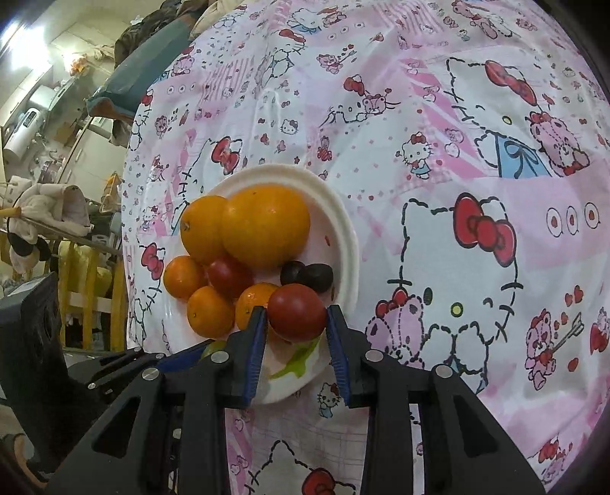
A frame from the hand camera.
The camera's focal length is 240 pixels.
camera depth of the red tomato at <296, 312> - 4 in.
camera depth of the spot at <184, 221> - 7 in.
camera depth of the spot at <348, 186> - 6 in.
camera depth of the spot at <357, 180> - 6 in.
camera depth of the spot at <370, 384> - 3 in.
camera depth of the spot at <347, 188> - 6 in.
